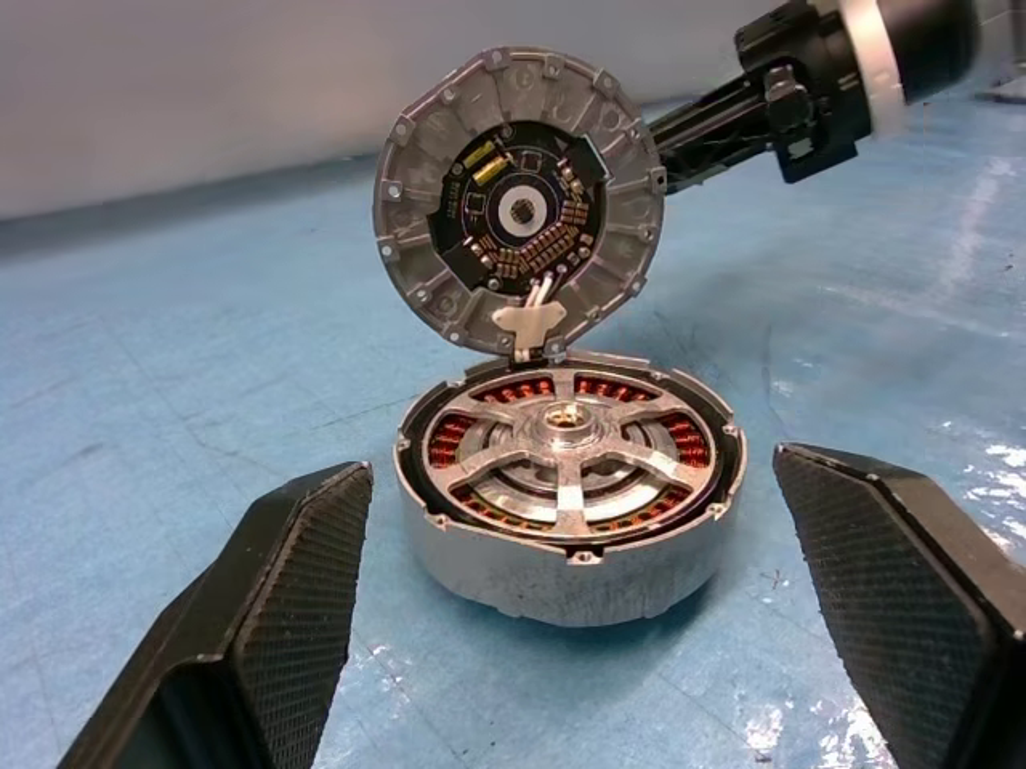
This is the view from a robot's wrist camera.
**Can you confirm whether the round silver-grey motor housing is narrower than 5 cm? Return a boolean.**
false

**To head to the lid, should the round silver-grey motor housing move down or up in the image?**
up

**Does the lid come in narrower than 4 cm? Return a boolean.**
false

